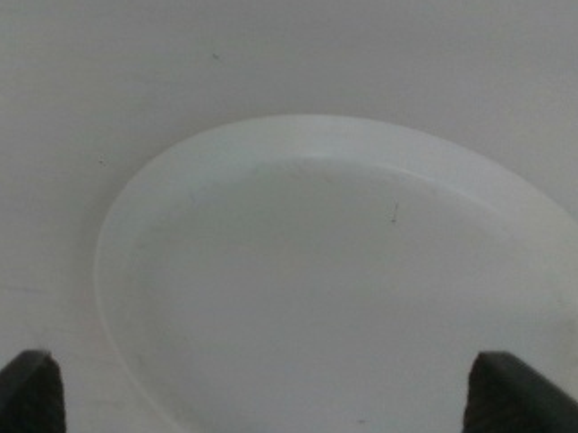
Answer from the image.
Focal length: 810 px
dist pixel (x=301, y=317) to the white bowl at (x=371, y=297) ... 1.2 inches
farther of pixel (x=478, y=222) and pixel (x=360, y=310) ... pixel (x=478, y=222)
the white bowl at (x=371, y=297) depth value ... 12.1 inches
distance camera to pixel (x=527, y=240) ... 13.3 inches
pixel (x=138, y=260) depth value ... 11.8 inches
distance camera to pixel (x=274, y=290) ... 11.9 inches
